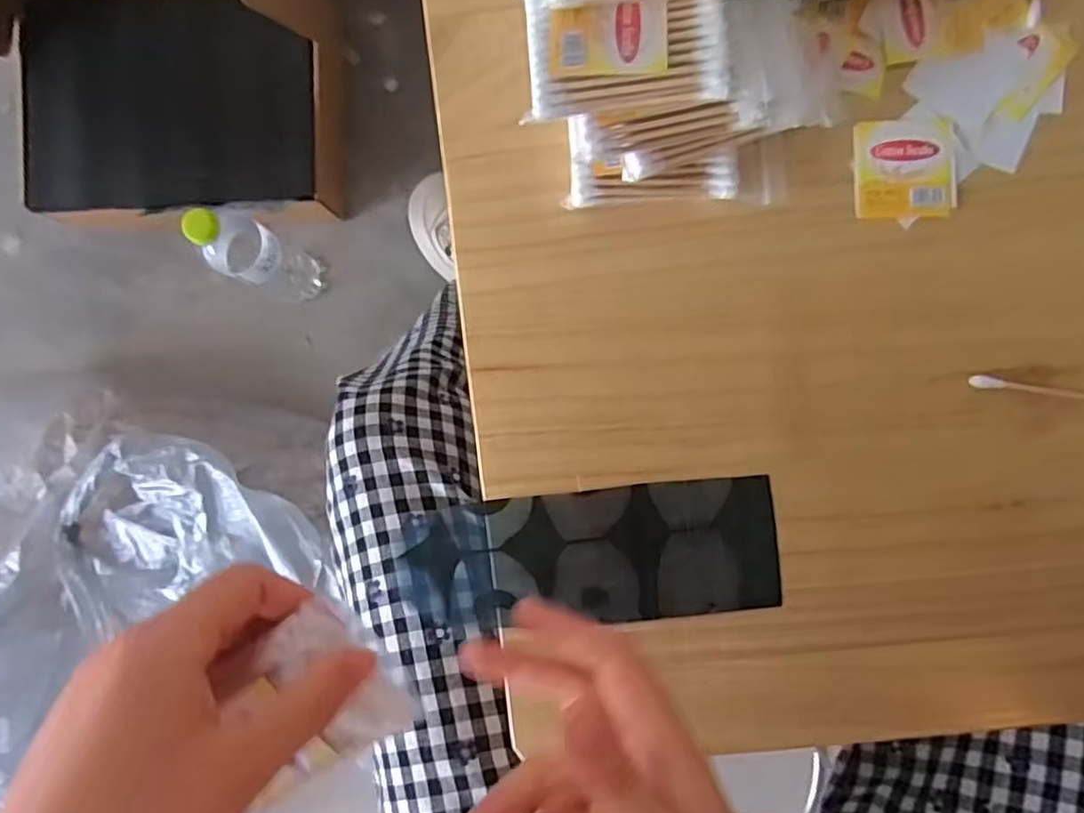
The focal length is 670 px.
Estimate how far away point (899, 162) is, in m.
0.295
